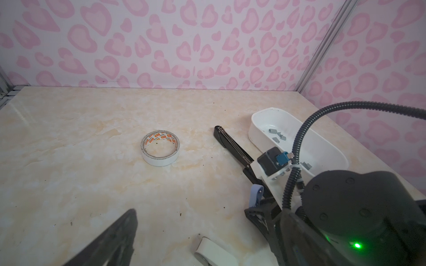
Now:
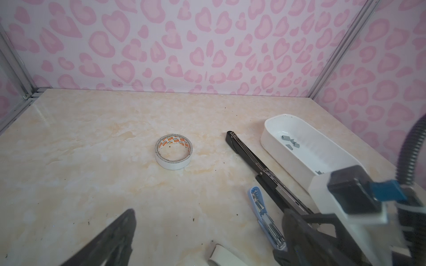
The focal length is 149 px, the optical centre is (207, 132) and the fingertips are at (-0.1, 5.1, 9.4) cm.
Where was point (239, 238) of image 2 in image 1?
[225, 230]
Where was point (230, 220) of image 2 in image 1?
[217, 213]
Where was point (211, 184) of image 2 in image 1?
[198, 179]
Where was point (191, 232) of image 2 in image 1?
[178, 227]
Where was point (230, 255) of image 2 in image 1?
[216, 246]
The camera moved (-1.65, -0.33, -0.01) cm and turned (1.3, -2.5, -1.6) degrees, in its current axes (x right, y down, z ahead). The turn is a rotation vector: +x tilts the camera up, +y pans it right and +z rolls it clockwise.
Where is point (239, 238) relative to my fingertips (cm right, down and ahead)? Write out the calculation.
Same point in image 1: (225, 230)
Lens distortion: small, but non-square pixels can throw off triangulation
Estimated depth ~ 27.3 cm
Right of the camera ~ 5.8 cm
Down from the camera ~ 18.2 cm
Offset = (right, down, depth) - fingertips = (5.8, 18.2, 27.3) - (-0.1, 5.1, 9.4) = (5.9, 13.1, 17.9) cm
If I closed now, would that point be between the fingertips? no
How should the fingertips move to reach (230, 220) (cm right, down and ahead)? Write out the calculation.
Same point in image 1: (217, 213)
Lens distortion: small
With the camera's turn undone = (217, 213) rotated by (-1.3, 2.5, 1.6) degrees = (221, 218)
Disparity in x = 221 - 230 = -9 px, too small to triangulate
Estimated depth ~ 29.2 cm
Right of the camera ~ 4.5 cm
Down from the camera ~ 16.2 cm
Offset = (right, down, depth) - fingertips = (4.5, 16.2, 29.2) - (-0.1, 5.1, 9.4) = (4.6, 11.1, 19.8) cm
If I closed now, would that point be between the fingertips? no
